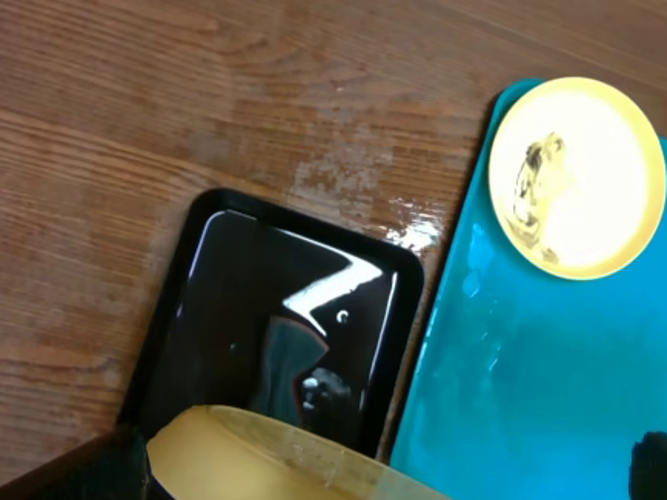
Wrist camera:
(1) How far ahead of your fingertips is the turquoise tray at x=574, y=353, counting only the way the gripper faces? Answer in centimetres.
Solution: roughly 32.7 cm
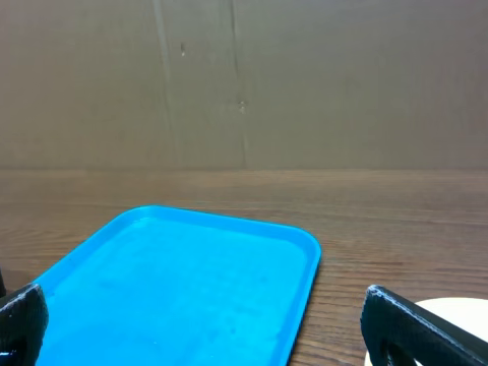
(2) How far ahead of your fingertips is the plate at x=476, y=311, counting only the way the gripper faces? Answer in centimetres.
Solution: roughly 12.7 cm
